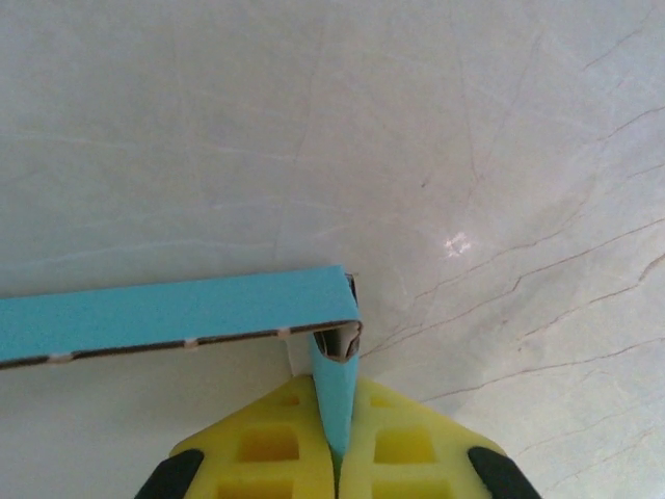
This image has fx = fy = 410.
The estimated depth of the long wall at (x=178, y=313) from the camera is 0.068 metres.
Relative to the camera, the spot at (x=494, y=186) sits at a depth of 0.084 metres.
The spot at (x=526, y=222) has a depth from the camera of 0.089 metres.
